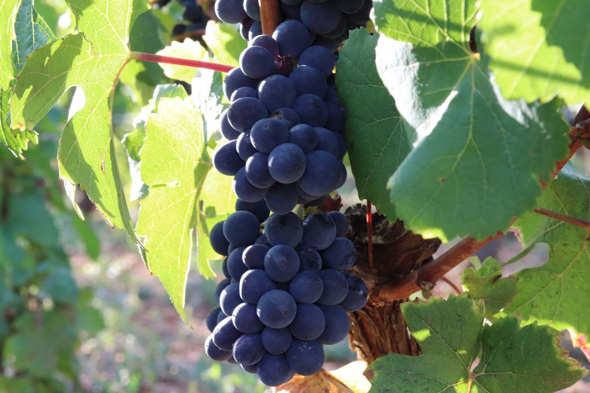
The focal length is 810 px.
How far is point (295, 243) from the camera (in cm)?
34.9
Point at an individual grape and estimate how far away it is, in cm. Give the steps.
Location: (320, 174)
Edges: (304, 190), (334, 157)
Apparent size = √((334 − 304)² + (190 − 157)²) = 45 px
Actual size ≈ 1.8 cm
Distance = focal length × actual size ÷ apparent size = 810 × 1.8 ÷ 45 = 32.4 cm
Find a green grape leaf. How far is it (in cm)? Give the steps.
Location: (171, 191)
Edges: (175, 97), (178, 313)
Apparent size = √((178 − 175)² + (313 − 97)²) = 216 px
Actual size ≈ 10.8 cm
Distance = focal length × actual size ÷ apparent size = 810 × 10.8 ÷ 216 = 40.5 cm
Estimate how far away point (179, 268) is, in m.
0.41
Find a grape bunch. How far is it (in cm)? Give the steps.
Location: (284, 123)
Edges: (284, 23), (284, 214)
Apparent size = 214 − 23 = 191 px
Actual size ≈ 8.0 cm
Distance = focal length × actual size ÷ apparent size = 810 × 8.0 ÷ 191 = 33.9 cm
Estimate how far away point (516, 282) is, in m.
0.39
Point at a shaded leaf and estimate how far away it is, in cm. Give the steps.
Location: (369, 122)
Edges: (355, 30), (391, 219)
Apparent size = √((391 − 355)² + (219 − 30)²) = 192 px
Actual size ≈ 8.3 cm
Distance = focal length × actual size ÷ apparent size = 810 × 8.3 ÷ 192 = 35.0 cm
